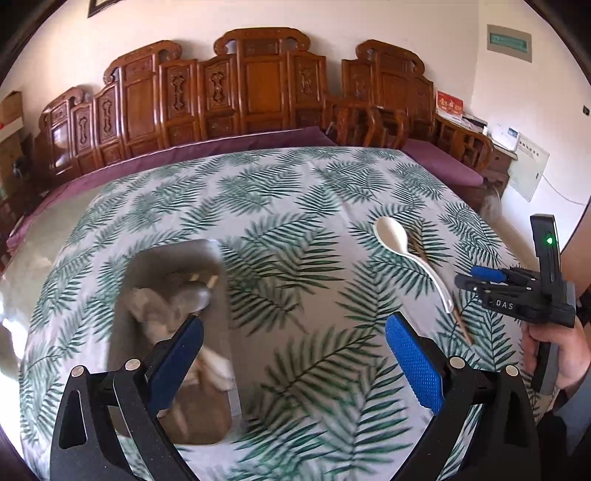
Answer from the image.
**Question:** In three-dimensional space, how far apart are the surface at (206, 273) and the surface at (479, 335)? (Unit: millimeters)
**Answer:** Around 363 millimeters.

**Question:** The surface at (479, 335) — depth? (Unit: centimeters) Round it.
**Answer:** I'd estimate 21 centimeters.

